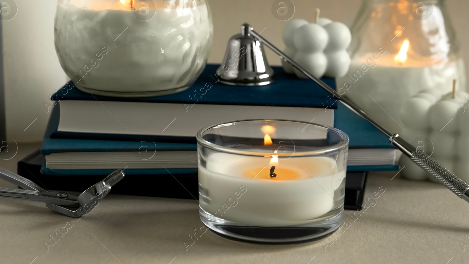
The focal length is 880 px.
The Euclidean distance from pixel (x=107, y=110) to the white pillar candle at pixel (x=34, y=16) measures 5.0 inches.
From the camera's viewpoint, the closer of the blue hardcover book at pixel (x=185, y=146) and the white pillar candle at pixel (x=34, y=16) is the blue hardcover book.
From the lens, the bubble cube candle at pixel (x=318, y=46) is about 23.0 inches away.
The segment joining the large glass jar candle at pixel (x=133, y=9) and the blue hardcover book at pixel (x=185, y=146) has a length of 3.3 inches.
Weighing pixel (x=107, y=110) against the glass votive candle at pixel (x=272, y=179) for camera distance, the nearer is the glass votive candle at pixel (x=272, y=179).
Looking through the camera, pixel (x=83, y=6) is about 20.4 inches away.
